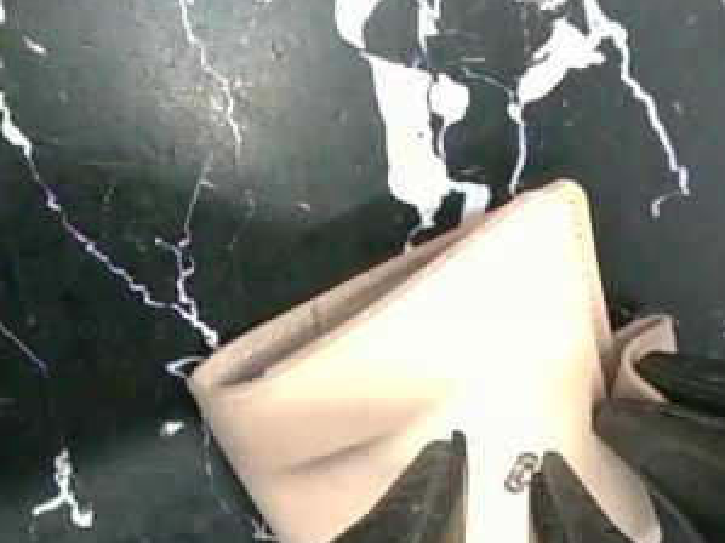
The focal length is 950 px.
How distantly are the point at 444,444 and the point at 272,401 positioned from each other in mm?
28

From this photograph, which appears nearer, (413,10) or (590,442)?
(413,10)

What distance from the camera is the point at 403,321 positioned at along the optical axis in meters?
0.157

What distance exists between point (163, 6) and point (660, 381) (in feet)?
0.365

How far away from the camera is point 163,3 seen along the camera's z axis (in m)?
0.142

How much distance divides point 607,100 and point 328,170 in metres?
0.058

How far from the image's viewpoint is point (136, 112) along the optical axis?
145 millimetres

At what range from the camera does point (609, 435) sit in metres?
0.182

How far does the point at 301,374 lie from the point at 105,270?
33mm

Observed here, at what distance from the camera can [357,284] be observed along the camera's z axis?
0.170 meters

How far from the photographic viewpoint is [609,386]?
0.190 meters

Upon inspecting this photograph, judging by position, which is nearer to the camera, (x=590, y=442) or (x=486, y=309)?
(x=486, y=309)

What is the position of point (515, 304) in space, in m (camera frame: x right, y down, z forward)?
(0.027, 0.006, 0.166)

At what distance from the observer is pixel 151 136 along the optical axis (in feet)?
0.484

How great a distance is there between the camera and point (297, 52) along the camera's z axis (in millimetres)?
152

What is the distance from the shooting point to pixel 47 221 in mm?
146

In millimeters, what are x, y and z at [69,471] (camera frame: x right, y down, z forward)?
(-47, 33, 162)

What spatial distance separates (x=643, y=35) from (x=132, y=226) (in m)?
0.099

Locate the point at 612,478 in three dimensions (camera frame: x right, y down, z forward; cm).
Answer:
(5.3, 4.4, 19.4)

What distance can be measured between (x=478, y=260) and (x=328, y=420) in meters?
0.036
